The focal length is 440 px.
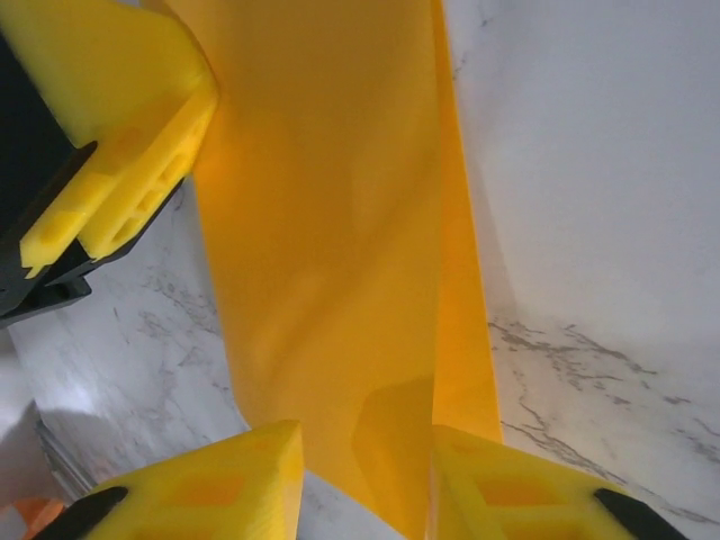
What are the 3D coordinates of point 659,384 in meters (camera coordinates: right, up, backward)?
(0.050, -0.018, -0.072)

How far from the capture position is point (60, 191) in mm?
85

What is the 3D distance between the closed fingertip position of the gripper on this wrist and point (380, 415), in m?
0.025

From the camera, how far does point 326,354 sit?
124 mm

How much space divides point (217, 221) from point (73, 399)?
34.0 centimetres

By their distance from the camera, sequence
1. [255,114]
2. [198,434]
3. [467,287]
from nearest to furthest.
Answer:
[467,287]
[255,114]
[198,434]

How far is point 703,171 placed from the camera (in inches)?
2.39

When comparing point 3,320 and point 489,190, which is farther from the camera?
point 3,320

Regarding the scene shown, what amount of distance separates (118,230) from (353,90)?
0.254ft

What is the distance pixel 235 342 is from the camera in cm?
15.5

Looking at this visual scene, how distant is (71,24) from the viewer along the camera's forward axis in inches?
3.33

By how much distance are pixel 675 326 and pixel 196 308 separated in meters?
0.155

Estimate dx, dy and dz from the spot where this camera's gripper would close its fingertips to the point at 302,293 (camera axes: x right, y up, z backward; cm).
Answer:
(-1.7, 3.1, -3.0)

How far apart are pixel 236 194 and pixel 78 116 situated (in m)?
0.050

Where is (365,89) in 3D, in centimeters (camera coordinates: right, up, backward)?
(0.1, 3.8, -9.0)

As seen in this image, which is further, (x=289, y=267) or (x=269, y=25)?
(x=289, y=267)

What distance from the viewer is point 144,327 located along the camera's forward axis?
21.7 centimetres

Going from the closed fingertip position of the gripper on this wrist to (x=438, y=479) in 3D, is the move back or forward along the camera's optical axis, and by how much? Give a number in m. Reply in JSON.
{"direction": "back", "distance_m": 0.020}

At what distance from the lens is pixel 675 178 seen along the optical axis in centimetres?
6.3

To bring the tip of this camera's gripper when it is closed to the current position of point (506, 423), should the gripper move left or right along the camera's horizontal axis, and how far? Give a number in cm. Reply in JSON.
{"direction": "right", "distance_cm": 3.1}

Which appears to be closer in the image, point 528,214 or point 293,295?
point 528,214

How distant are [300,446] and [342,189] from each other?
57mm

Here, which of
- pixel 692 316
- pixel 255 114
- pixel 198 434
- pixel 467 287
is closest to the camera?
pixel 692 316

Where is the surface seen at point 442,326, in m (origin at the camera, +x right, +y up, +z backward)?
(0.018, -0.012, -0.097)

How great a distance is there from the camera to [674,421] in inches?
2.85

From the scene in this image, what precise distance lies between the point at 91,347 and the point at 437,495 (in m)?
0.290

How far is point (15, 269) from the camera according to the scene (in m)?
0.089
